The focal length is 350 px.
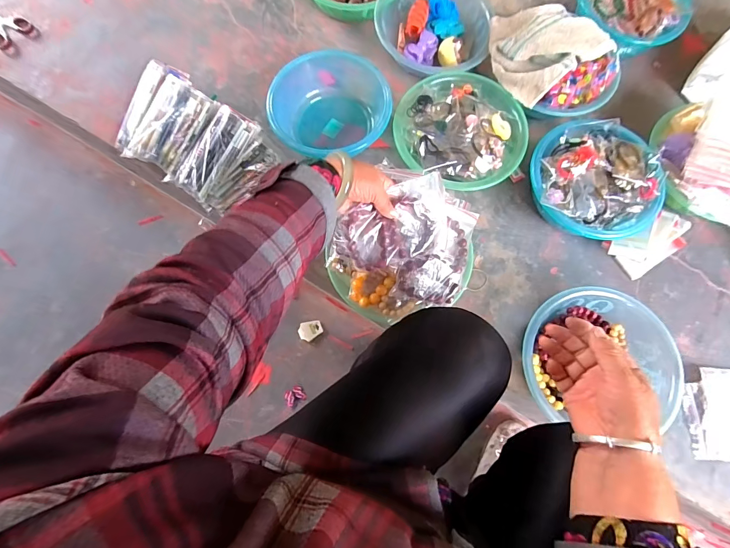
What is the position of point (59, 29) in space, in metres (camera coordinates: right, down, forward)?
(-0.662, -0.530, 0.769)

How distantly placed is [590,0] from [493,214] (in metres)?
0.507

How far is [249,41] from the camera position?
766 mm

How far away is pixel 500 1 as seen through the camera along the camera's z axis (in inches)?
32.27

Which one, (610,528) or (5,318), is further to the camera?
(5,318)

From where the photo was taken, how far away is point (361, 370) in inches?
16.01

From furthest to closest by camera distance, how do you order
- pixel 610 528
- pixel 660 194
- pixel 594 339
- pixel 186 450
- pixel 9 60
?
1. pixel 9 60
2. pixel 660 194
3. pixel 594 339
4. pixel 610 528
5. pixel 186 450

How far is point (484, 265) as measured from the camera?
0.655 meters

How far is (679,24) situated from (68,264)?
1.420 m

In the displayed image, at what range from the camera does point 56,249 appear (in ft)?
2.703

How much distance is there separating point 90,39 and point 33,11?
0.157 m

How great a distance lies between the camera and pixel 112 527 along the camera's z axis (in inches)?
5.33

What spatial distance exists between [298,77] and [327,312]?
48.1 cm

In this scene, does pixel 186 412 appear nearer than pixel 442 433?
Yes

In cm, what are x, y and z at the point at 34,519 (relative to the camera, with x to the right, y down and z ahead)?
(-11.4, 8.5, 12.2)

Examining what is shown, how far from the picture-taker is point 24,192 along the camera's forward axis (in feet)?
2.764

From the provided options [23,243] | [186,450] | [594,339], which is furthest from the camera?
[23,243]

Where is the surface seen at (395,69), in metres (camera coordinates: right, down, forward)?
(0.065, -0.438, 0.758)

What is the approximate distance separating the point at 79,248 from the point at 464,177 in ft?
2.886

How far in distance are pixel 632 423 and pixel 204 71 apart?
2.942 ft

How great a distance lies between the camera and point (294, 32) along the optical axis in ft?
2.548

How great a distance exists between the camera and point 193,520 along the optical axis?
6.52 inches
